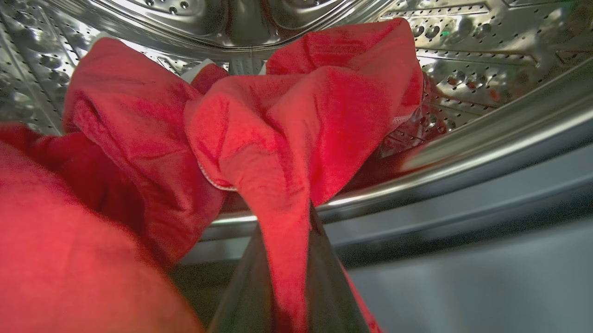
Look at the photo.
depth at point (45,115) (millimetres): 192
